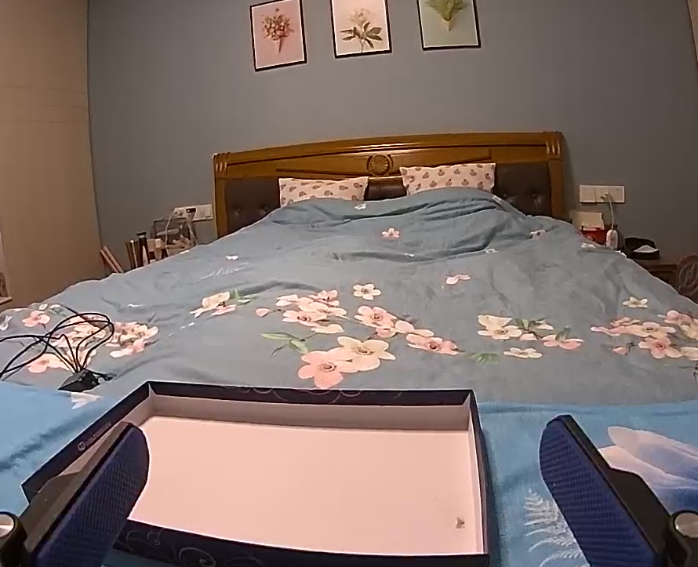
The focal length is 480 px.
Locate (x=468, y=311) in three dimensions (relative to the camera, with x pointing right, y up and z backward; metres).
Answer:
(0.248, -0.058, -0.980)

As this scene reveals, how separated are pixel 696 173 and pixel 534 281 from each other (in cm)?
174.3

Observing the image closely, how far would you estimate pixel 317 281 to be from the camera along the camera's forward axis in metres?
1.064

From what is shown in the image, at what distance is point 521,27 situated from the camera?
2.070m

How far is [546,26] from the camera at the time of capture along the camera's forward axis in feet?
6.686

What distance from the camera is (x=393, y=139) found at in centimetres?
231.0

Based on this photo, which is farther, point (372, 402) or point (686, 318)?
point (686, 318)

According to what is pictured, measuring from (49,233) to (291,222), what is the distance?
1506 millimetres

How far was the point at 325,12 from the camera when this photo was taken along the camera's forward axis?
2251 millimetres

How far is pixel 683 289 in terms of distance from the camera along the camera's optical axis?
210.2 centimetres

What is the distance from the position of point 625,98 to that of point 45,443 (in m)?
2.616

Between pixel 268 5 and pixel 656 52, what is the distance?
2.096 m

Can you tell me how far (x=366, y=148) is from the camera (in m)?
2.319

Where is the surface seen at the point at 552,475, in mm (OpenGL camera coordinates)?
(48, -45, -100)

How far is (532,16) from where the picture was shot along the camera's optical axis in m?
2.040

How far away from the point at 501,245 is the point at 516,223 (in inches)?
7.68

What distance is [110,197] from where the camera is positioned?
2.769 metres

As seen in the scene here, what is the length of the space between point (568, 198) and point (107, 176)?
270.3cm

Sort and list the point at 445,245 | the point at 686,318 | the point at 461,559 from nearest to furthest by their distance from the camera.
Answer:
the point at 461,559
the point at 686,318
the point at 445,245

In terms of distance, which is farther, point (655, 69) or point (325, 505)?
point (655, 69)

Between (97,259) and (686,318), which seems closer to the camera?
(686,318)

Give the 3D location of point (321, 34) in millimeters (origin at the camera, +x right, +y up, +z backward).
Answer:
(-137, 1306, -2285)

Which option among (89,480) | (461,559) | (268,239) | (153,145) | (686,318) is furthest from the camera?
(153,145)
